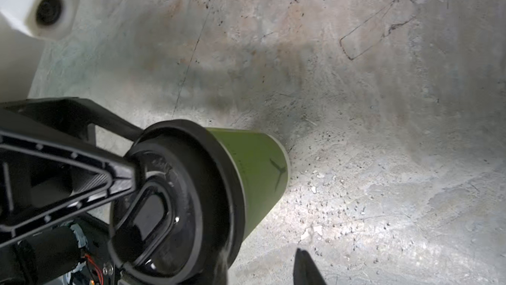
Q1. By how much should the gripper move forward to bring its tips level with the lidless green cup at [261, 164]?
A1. approximately 7.7 centimetres

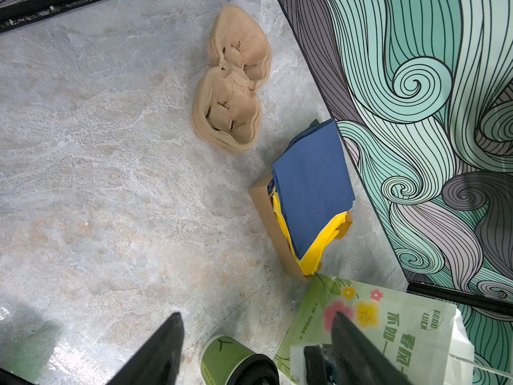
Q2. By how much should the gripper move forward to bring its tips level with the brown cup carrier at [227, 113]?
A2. approximately 32.8 centimetres

